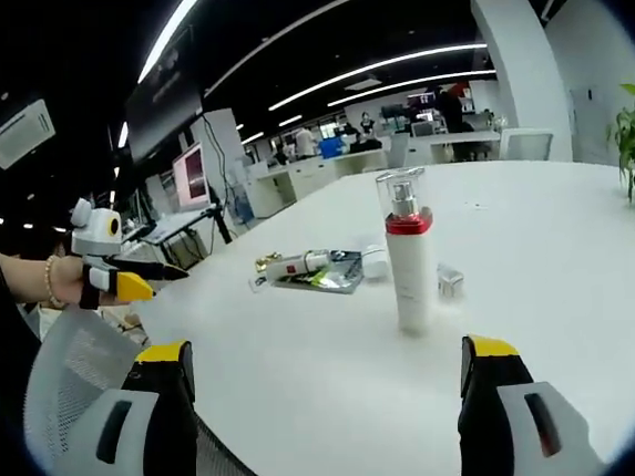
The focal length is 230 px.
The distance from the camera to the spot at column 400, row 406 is 0.15 m.
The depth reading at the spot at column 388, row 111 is 4.68 m.
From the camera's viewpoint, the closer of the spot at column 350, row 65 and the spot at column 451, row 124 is the spot at column 451, row 124.
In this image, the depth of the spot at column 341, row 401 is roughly 0.18 m.
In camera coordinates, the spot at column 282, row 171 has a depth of 3.31 m.
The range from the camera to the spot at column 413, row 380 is 0.17 m.
